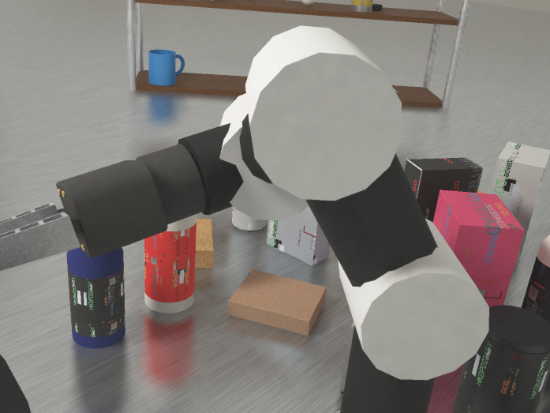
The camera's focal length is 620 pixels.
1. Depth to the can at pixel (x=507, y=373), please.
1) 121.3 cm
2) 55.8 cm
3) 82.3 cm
2)
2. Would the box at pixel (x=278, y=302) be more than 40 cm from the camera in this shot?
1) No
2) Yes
2)
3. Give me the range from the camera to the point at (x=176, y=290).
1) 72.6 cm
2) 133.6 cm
1)
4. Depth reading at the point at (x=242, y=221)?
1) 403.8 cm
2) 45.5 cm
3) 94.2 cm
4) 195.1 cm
3)
